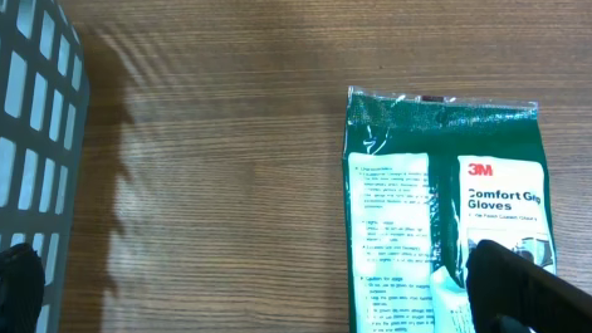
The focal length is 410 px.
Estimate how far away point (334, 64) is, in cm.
30.0
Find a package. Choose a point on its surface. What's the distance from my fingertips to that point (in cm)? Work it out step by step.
Where the fingertips would meet: at (253, 266), depth ≈ 9.5 cm
Package: at (444, 158), depth ≈ 26.6 cm
Forward = object depth - fingertip depth = 26.6 - 9.5 = 17.1 cm
Right of the fingertips ≈ 12.3 cm
Down from the fingertips ≈ -0.9 cm
Distance = √(forward² + right² + down²) = √(17.1² + 12.3² + (-0.9)²) = 21.1 cm
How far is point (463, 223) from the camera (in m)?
0.25
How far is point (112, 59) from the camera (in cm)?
30.2
